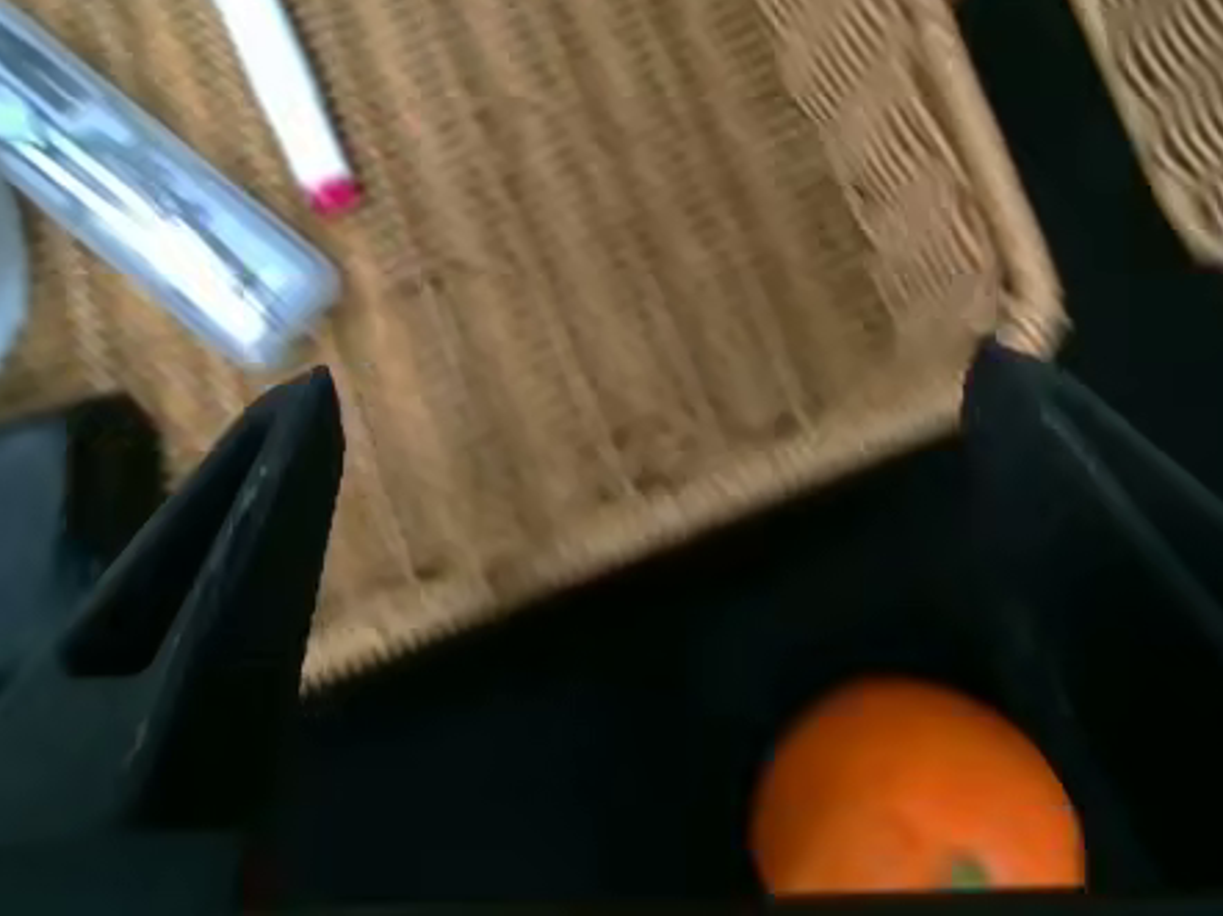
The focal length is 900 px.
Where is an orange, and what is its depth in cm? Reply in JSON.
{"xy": [920, 792], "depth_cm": 19.2}
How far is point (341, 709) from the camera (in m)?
0.237
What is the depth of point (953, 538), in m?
0.254
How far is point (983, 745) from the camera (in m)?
0.198
